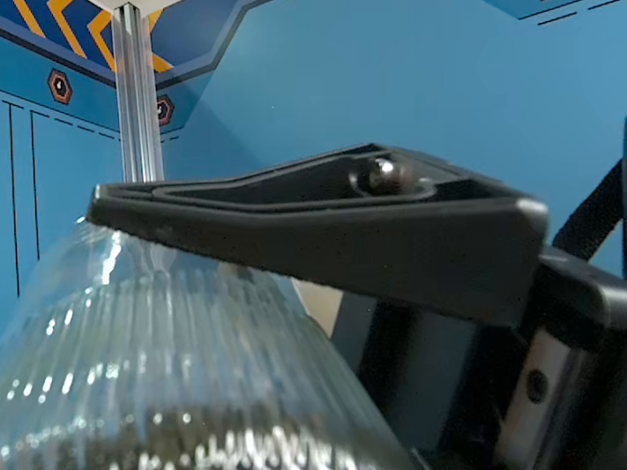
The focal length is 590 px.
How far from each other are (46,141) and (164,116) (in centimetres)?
21.1

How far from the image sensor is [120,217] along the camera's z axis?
0.108m

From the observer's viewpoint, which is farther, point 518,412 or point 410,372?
point 410,372

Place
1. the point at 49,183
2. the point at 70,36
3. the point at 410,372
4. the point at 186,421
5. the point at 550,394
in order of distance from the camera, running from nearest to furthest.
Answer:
the point at 186,421, the point at 550,394, the point at 410,372, the point at 49,183, the point at 70,36

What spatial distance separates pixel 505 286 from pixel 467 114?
2.089ft

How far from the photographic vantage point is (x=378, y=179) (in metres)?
0.142

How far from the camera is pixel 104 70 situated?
2.664 ft

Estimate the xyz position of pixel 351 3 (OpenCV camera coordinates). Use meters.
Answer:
(0.039, -0.271, 0.768)

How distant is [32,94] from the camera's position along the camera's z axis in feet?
2.178

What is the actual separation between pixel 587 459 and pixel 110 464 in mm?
93

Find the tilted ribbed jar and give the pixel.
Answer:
[143, 378]

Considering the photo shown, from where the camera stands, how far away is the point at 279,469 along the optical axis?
6.4cm

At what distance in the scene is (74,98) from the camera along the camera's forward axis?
73.8 cm

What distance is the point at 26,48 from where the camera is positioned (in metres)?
0.666

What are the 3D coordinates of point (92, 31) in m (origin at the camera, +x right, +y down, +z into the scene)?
(-0.318, -0.276, 0.796)

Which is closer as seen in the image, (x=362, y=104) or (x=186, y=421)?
(x=186, y=421)

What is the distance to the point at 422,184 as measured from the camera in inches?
5.33

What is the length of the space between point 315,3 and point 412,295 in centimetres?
73.5
